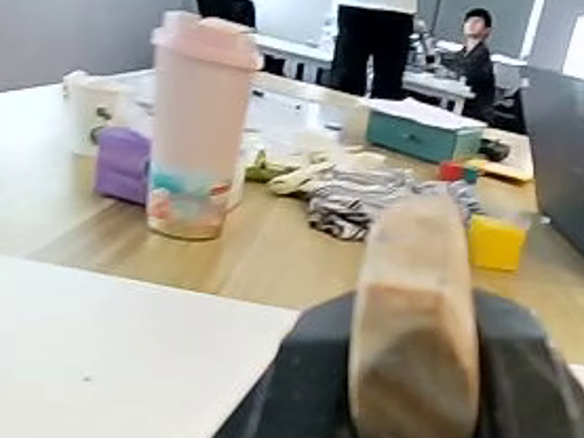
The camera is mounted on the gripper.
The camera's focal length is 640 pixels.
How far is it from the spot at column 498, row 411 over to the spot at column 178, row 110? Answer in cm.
50.4 centimetres
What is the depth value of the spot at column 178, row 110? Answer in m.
0.541 metres
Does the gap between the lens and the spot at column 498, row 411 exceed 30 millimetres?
yes
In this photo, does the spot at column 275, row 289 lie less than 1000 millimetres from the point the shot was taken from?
yes
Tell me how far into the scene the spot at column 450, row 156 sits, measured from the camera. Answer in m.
1.087 metres
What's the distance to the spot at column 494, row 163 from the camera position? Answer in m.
1.201 metres
